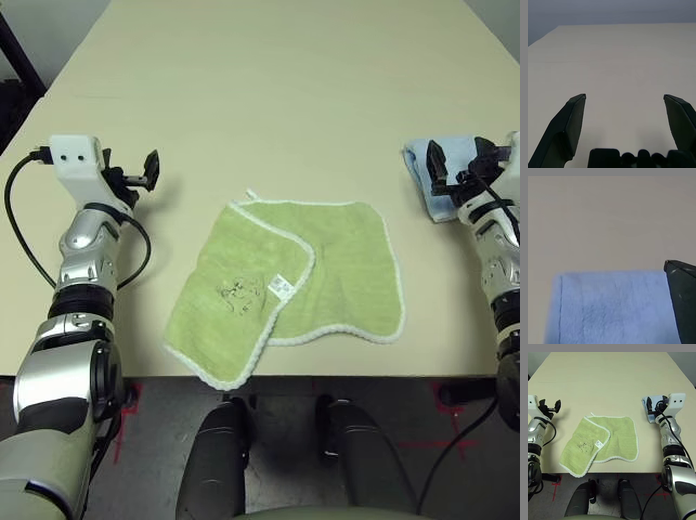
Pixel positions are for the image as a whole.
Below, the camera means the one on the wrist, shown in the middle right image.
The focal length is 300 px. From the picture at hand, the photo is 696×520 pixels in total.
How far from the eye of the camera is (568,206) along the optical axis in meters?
0.443

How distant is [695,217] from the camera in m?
0.468

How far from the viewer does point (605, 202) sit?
47.2cm

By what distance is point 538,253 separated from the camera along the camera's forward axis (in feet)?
1.071

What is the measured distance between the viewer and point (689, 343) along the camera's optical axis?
0.109 metres

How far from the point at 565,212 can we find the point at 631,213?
0.316 ft

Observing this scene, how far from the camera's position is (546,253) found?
329 millimetres

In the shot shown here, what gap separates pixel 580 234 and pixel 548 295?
129mm

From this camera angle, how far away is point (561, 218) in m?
0.409

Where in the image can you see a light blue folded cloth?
(614, 317)

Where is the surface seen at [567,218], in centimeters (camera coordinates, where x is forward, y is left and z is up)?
(41.3, 6.3, 5.8)

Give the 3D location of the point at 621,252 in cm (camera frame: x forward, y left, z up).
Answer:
(35.5, -1.0, 0.9)

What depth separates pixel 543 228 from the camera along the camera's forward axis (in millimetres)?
380
